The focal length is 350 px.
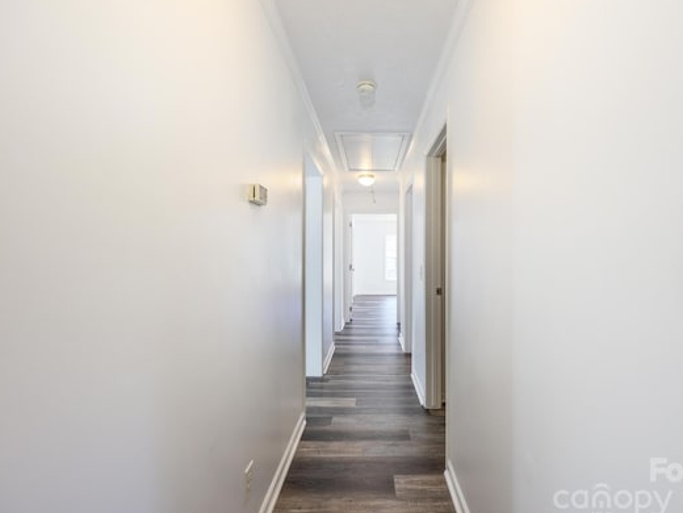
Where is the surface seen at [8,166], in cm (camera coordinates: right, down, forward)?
(-51, -14, 57)

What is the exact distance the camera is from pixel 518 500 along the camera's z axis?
1.01 meters

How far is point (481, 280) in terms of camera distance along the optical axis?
1.36m

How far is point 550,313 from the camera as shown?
2.76 ft

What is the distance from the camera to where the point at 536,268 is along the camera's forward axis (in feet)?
2.98

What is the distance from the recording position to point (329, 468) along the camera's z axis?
2.06 metres

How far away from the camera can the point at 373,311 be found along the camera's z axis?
24.9 ft

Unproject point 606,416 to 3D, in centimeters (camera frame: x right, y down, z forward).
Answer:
(53, 32, 65)

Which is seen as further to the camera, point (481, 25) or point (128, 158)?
point (481, 25)

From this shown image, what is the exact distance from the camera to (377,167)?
4.57 metres

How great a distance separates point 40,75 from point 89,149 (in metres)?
0.13

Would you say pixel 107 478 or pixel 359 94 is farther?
pixel 359 94

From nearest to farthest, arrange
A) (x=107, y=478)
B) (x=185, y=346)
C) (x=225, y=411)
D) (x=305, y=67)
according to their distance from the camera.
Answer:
1. (x=107, y=478)
2. (x=185, y=346)
3. (x=225, y=411)
4. (x=305, y=67)

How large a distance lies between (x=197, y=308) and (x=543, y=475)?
1.06 meters

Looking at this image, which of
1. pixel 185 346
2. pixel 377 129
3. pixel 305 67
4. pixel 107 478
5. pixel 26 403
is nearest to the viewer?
pixel 26 403

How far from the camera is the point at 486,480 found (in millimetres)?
1294

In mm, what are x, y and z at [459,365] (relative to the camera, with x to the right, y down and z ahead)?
(615, 560, 1755)

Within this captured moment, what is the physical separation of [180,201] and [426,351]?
240 cm

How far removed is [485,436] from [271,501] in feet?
3.65

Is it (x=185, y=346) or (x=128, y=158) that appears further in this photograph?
(x=185, y=346)

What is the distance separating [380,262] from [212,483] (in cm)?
979

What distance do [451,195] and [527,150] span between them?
1.02 meters

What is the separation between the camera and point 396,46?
6.20 ft
